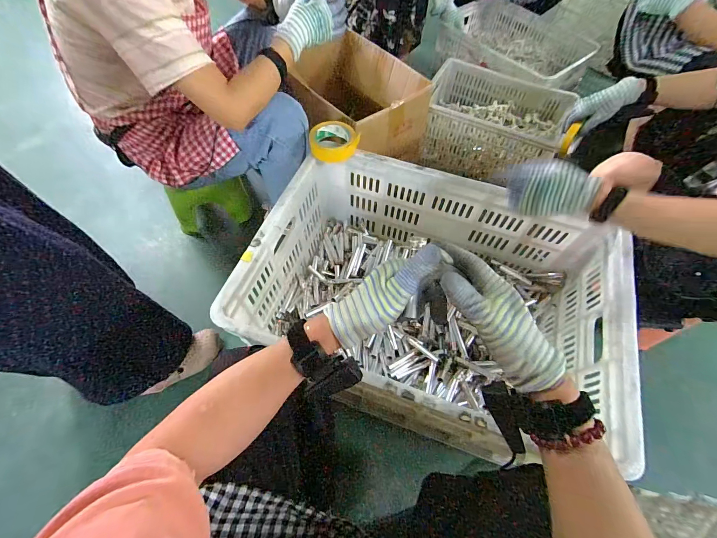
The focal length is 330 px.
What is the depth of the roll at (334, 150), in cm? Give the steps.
Edge pixels: (308, 141), (359, 141)
Actual size ≈ 11.5 cm
Size in the image = 359 - 308 = 51 px
Depth = focal length * actual size / size in the image = 330 * 11.5 / 51 = 74.4 cm
